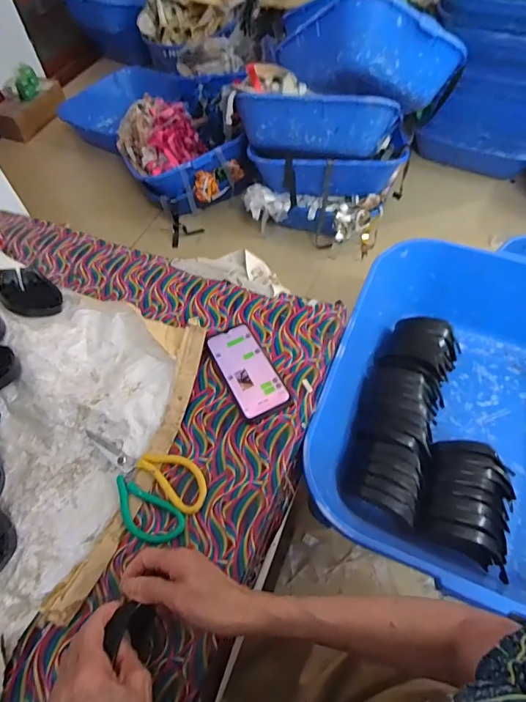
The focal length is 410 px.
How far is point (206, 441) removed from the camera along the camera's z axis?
0.578 m

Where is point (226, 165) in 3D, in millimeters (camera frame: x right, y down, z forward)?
(-152, -780, 1740)

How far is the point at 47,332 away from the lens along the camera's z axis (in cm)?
64.5

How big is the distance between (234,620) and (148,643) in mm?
150

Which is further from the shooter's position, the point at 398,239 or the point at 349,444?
the point at 398,239

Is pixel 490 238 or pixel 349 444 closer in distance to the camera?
pixel 349 444

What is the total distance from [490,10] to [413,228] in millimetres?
776

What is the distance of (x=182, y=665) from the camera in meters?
0.444

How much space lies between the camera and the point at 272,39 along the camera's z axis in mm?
1852

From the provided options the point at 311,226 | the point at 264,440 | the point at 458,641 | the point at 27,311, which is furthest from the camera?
the point at 311,226

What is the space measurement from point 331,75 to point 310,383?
4.221 ft

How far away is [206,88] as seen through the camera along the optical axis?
6.455 ft

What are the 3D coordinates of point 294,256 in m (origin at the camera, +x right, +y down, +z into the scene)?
(0.139, -0.412, 1.813)

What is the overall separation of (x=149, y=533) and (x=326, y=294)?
1444 mm

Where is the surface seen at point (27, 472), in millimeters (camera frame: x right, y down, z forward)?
(-323, 166, 568)

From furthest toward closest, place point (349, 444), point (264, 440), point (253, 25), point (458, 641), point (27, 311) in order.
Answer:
point (253, 25) → point (349, 444) → point (27, 311) → point (264, 440) → point (458, 641)

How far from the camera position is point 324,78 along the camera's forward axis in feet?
4.708

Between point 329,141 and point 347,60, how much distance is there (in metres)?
0.242

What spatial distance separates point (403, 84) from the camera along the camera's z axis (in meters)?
1.376

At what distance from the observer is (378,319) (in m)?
0.867

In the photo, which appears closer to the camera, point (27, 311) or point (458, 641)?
point (458, 641)

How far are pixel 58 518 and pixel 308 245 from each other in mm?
1464

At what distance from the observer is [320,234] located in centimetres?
167.9
